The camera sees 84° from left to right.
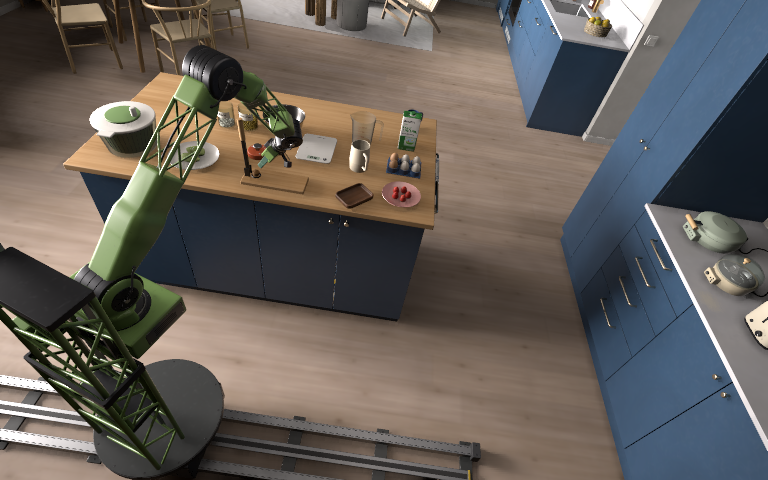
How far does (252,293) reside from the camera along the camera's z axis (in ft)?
7.875

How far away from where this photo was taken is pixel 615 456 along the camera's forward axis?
2166 millimetres

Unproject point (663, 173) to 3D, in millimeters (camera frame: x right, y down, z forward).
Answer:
(1392, -331, 2116)

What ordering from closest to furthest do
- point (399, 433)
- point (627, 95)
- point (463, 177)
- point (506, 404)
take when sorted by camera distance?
1. point (399, 433)
2. point (506, 404)
3. point (463, 177)
4. point (627, 95)

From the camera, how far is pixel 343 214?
185.5 centimetres

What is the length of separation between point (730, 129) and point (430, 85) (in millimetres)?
3303

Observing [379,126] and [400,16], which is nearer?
[379,126]

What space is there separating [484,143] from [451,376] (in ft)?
8.094

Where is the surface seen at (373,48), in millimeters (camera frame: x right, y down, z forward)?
(-129, -2360, 5233)

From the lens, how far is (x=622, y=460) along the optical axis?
6.989 feet

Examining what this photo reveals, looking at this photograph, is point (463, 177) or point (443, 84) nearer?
point (463, 177)

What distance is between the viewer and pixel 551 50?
401.2 cm

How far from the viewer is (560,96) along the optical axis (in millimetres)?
4116

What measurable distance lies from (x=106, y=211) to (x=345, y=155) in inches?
46.29

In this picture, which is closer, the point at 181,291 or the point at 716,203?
the point at 716,203

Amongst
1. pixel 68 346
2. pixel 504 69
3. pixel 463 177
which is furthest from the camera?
pixel 504 69

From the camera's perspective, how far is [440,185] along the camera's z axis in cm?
352.1

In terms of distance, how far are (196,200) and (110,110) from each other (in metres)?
0.515

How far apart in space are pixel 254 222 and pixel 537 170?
279.8cm

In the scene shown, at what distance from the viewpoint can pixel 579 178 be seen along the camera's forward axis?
386.4 centimetres

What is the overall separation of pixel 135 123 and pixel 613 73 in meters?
3.945

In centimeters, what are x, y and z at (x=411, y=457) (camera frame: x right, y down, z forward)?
(13.2, 104.2, 203.4)

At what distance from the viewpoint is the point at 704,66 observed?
76.86 inches
